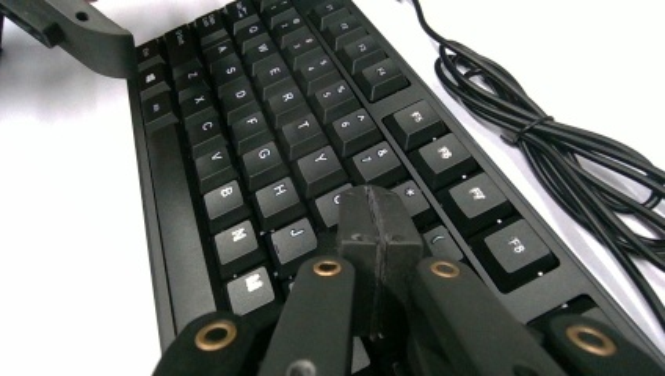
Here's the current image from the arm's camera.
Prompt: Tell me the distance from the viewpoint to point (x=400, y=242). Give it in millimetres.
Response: Approximately 72 mm.

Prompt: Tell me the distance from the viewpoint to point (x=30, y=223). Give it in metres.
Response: Approximately 0.166 m.

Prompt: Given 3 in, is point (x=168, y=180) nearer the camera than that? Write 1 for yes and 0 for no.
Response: 0

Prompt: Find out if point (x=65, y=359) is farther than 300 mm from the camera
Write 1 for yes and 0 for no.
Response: 0

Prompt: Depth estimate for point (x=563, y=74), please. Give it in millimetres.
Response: Approximately 154 mm.

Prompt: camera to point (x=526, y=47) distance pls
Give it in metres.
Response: Approximately 0.165 m.

